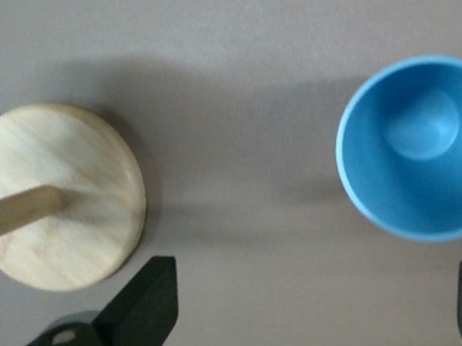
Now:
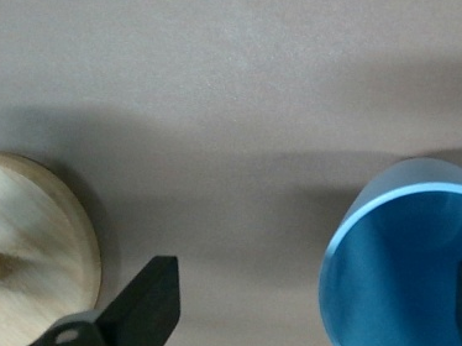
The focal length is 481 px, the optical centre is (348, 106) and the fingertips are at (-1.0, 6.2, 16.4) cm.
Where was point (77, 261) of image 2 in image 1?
[126, 191]
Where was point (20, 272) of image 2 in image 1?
[78, 204]
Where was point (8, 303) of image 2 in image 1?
[68, 232]
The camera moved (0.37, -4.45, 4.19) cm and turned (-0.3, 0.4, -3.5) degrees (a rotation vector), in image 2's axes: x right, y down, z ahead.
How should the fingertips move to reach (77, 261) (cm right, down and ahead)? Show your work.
Match in image 1: (126, 191)
Lens distortion: small
Without the rotation = (126, 191) rotated by (0.3, -0.4, 3.5) degrees = (117, 175)
Shift in y = 175 - 261 = -86 px
Pixels from centre = 175 - 106 = 69 px
Depth = (focal length · move down - pixels from centre · move ahead) / shift = (481 · (-4.45) - 69 · 4.19) / (-86) = (-2140.45 - 289.11) / (-86) = -2429.56 / (-86) = 28.3 cm
Right of the camera ≈ -16.2 cm
Down from the camera ≈ 9.2 cm
Offset = (right, down, depth) - fingertips = (-16.2, 9.2, 28.3) - (-1.0, 6.2, 16.4) = (-15.2, 3.0, 11.9) cm
If I closed now, would that point be between the fingertips? no
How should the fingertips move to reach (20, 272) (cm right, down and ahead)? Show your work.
Match in image 1: (78, 204)
Lens distortion: small
Without the rotation = (78, 204) rotated by (0.3, -0.4, 3.5) degrees = (68, 185)
Shift in y = 185 - 272 = -87 px
Pixels from centre = 185 - 106 = 79 px
Depth = (focal length · move down - pixels from centre · move ahead) / shift = (481 · (-4.45) - 79 · 4.19) / (-87) = (-2140.45 - 331.01) / (-87) = -2471.46 / (-87) = 28.4 cm
Right of the camera ≈ -19.7 cm
Down from the camera ≈ 9.9 cm
Offset = (right, down, depth) - fingertips = (-19.7, 9.9, 28.4) - (-1.0, 6.2, 16.4) = (-18.7, 3.7, 12.0) cm
If I closed now, would that point be between the fingertips? no
